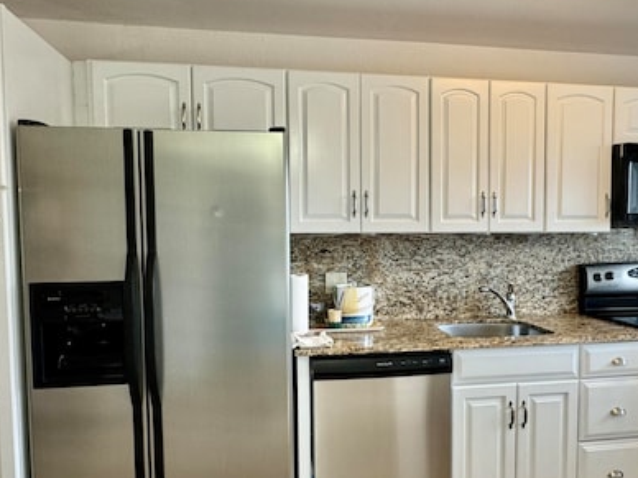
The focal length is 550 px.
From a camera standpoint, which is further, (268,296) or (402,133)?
(402,133)

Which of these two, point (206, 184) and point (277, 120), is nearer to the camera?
point (206, 184)

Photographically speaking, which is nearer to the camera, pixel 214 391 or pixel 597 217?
pixel 214 391

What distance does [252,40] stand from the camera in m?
3.01

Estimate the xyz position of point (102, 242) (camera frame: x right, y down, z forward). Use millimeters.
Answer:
(-780, 16, 2068)

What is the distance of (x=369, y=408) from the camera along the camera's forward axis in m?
2.37

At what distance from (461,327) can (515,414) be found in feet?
2.02

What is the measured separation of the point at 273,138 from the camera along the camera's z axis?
7.04 ft

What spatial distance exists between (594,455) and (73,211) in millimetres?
2535

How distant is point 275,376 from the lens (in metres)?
2.15

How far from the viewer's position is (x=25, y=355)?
6.77 ft

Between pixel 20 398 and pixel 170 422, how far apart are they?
53cm

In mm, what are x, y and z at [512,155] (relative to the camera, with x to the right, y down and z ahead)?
(1022, -439, 2842)

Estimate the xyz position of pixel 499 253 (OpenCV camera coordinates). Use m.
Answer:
(1.06, 0.09, 3.16)

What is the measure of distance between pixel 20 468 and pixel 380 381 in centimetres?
141

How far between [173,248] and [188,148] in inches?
14.8

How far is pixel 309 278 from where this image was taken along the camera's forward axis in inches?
120

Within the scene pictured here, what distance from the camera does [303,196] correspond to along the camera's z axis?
8.98ft

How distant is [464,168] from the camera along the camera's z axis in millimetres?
2816

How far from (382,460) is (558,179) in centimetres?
172

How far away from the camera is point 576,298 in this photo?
10.4ft
